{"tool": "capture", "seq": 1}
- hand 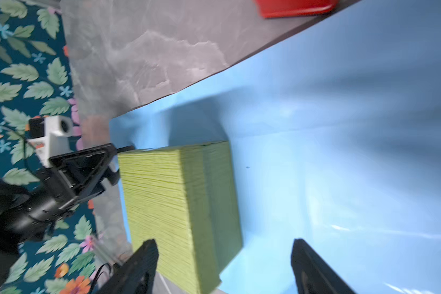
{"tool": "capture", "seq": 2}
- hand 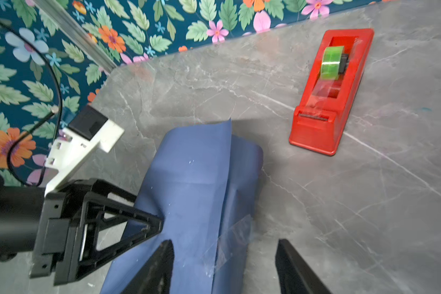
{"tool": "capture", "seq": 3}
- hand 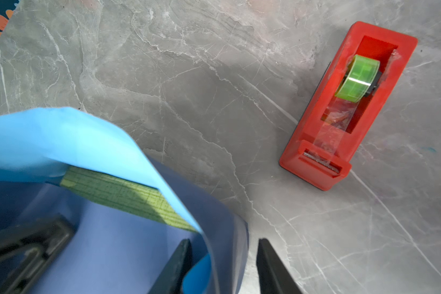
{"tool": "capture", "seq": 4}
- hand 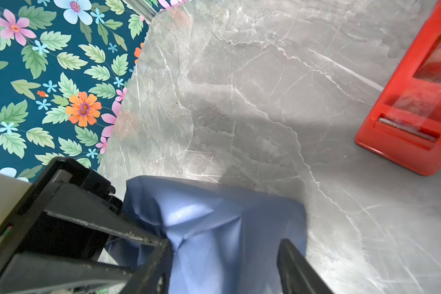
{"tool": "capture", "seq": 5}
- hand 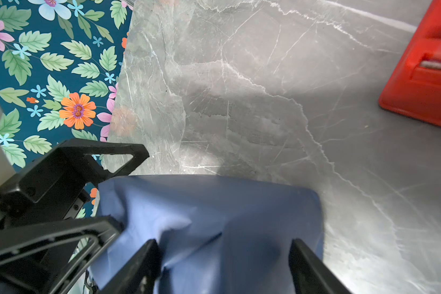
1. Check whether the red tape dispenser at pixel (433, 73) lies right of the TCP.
Yep.
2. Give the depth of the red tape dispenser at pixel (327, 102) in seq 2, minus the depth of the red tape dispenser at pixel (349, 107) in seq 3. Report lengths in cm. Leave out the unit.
5.1
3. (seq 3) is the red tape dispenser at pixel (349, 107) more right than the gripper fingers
Yep.
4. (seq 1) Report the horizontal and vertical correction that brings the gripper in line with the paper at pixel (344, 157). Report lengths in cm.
9.9 to the right, 1.4 up
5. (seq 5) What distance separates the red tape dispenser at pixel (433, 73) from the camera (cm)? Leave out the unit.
8.6
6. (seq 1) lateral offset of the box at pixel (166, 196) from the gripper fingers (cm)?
5.5 to the left
